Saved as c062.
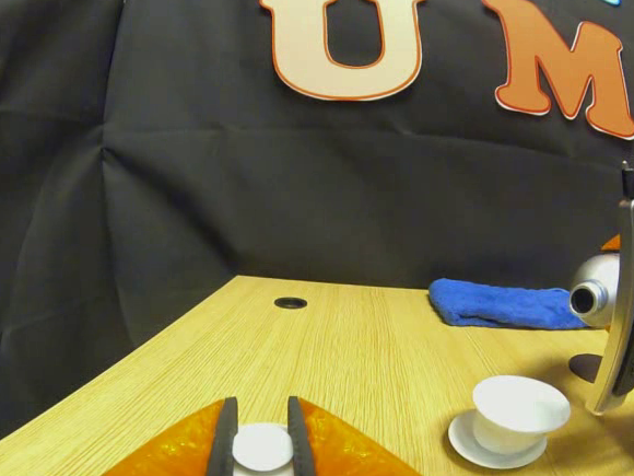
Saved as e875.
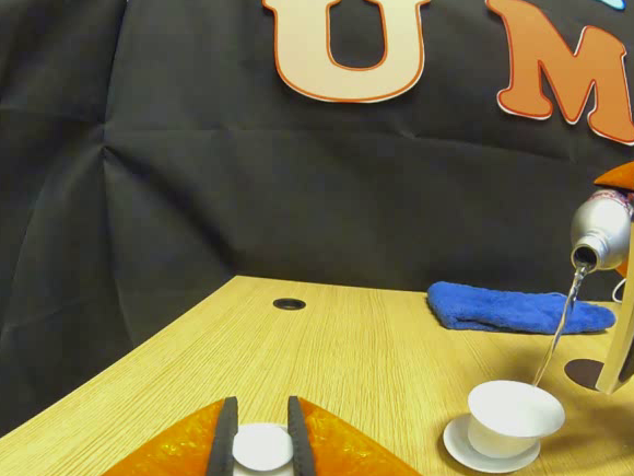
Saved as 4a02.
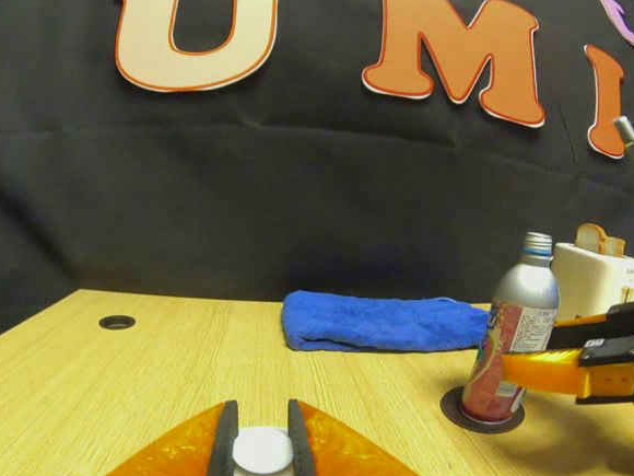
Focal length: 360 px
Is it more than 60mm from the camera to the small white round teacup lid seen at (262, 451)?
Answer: yes
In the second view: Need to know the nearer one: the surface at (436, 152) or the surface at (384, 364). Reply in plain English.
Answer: The surface at (384, 364) is nearer the lens.
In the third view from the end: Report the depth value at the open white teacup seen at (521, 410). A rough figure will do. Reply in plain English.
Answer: Around 193mm.
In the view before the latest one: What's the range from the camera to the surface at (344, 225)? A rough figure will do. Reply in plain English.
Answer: Close to 665mm.
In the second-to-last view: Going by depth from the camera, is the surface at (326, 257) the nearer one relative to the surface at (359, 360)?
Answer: no
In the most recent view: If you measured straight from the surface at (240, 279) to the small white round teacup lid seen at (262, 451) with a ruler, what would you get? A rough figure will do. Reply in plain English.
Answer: Straight line: 493mm.
